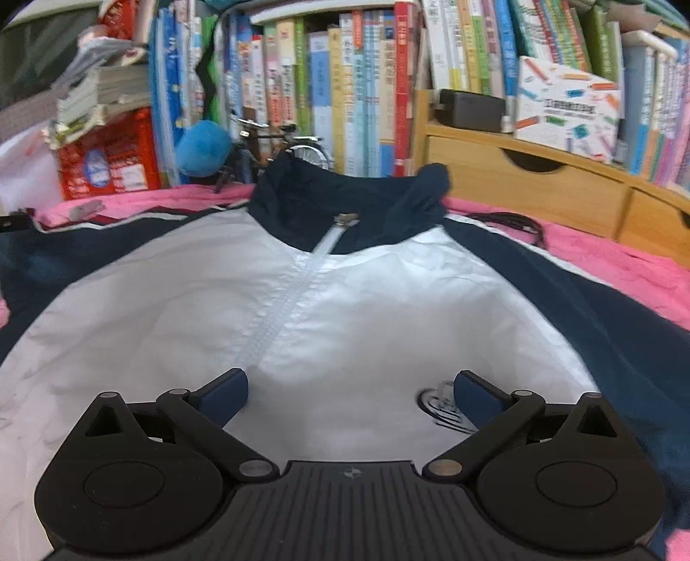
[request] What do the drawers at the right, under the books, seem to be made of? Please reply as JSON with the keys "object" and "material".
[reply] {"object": "drawers", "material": "wood"}
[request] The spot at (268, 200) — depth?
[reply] 27.6 cm
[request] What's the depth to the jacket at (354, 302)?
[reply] 19.0 cm
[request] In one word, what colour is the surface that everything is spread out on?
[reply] Pink
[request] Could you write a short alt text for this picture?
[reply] A white and dark navy zip-up jacket lies spread out in front of a row of colourful books, with a black gripper in the foreground.
